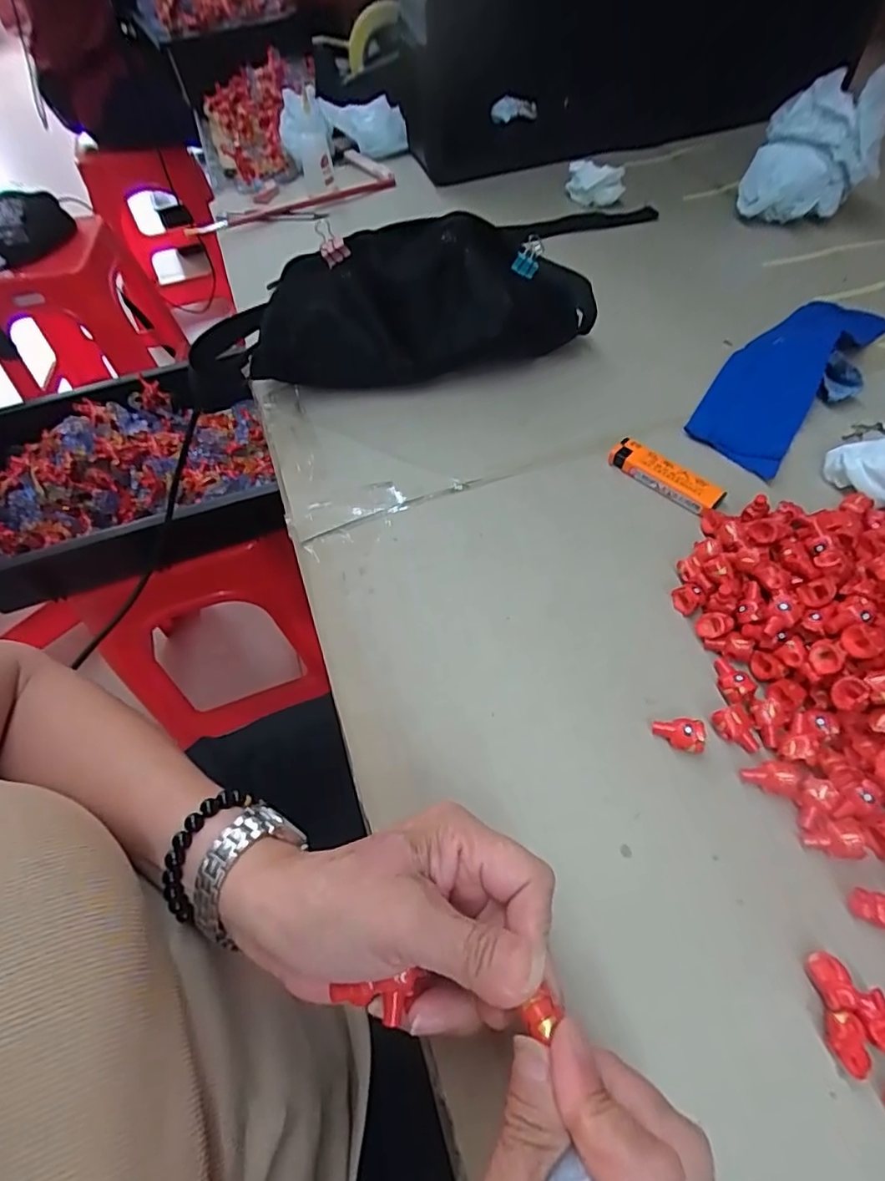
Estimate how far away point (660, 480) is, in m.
0.385
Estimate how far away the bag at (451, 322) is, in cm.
46.0
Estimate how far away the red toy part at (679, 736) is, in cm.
29.9
